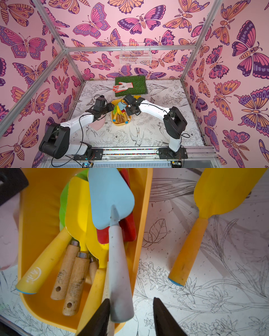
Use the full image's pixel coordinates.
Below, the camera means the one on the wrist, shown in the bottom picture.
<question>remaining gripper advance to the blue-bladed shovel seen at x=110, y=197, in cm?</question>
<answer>7.3</answer>
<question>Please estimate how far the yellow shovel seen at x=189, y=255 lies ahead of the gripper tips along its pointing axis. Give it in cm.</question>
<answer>6.2</answer>
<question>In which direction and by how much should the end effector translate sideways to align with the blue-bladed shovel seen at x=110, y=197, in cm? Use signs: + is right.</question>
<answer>-2.8</answer>
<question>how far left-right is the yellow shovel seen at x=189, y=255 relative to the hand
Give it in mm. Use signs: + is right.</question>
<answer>84</answer>
